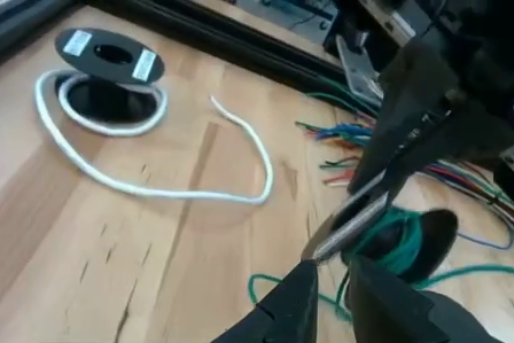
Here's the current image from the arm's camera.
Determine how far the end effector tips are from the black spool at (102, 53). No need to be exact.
0.25 meters.
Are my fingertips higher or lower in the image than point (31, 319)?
Higher.
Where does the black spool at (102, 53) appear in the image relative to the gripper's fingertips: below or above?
Above.
